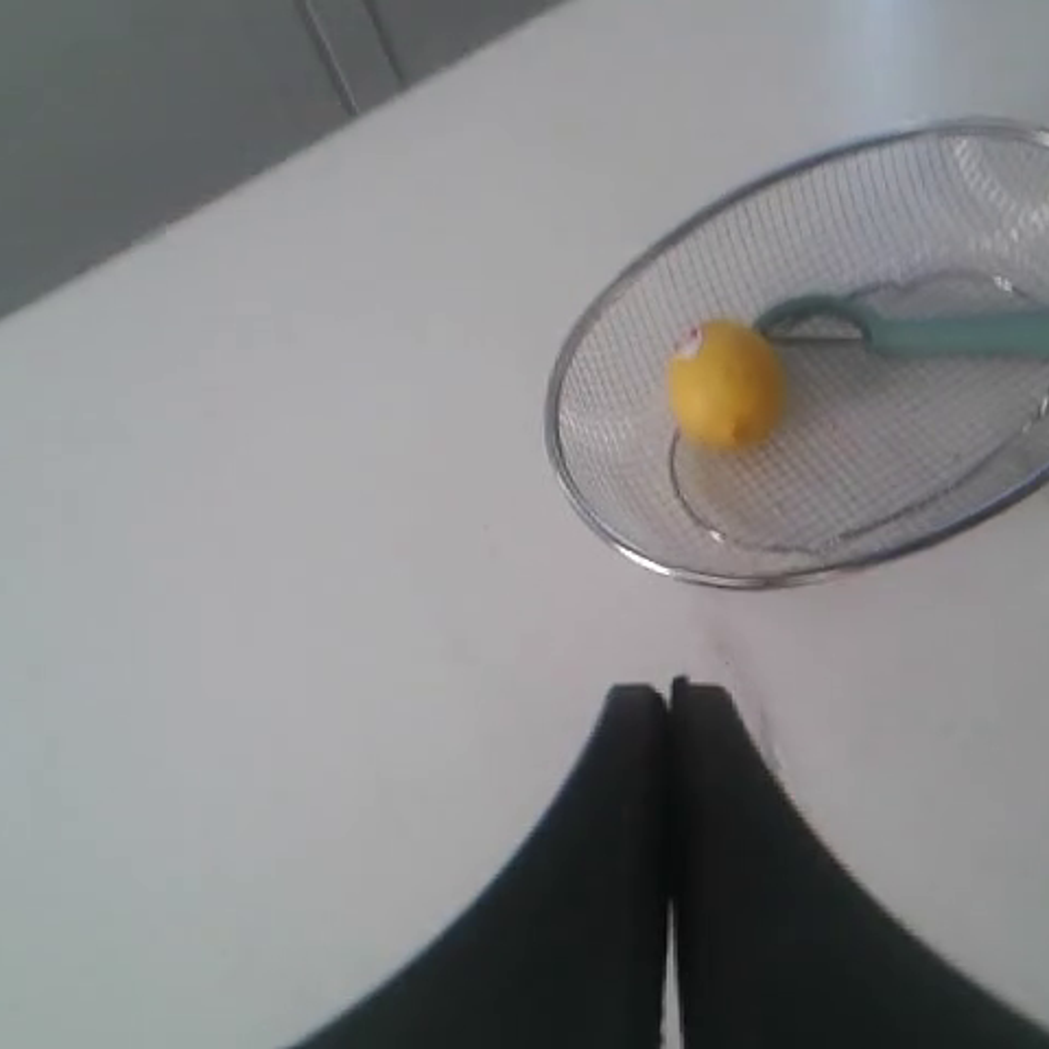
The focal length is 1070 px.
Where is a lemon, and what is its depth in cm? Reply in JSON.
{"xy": [726, 370], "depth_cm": 48.4}
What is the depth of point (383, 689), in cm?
50.2
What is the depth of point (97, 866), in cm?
47.5
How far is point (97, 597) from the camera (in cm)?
55.9
